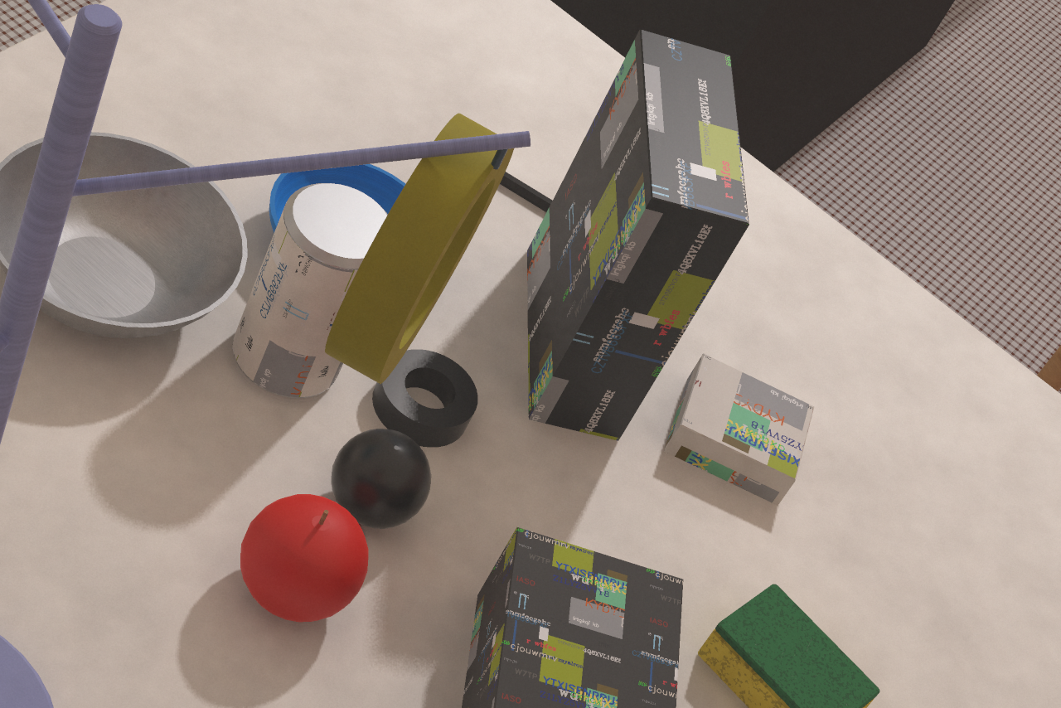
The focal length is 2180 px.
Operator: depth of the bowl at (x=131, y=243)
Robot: 1.32 m.
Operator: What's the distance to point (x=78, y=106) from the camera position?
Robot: 0.75 m.
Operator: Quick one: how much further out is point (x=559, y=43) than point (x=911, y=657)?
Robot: 0.28 m.
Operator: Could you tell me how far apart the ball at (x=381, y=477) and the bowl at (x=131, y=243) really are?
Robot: 0.24 m.
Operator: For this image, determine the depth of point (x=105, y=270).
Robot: 1.30 m.
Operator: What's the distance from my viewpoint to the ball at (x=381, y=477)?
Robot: 1.21 m.
